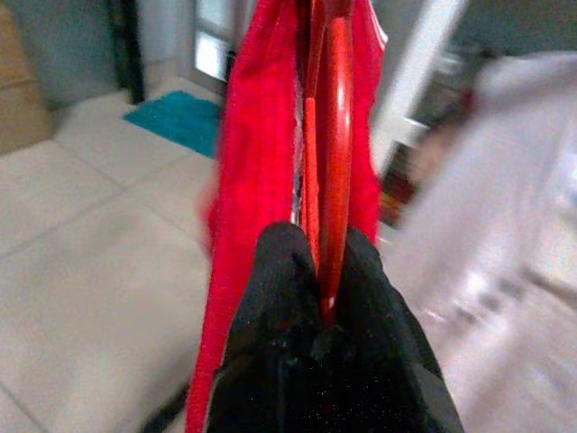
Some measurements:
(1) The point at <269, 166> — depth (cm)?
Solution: 12.4 cm
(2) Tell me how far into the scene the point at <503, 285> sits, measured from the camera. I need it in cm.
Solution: 29.9 cm
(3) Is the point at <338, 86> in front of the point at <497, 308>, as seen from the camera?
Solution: yes
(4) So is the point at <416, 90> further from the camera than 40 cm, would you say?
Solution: yes
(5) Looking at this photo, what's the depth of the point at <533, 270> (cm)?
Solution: 27.6 cm
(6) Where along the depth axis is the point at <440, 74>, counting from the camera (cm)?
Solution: 73.9 cm
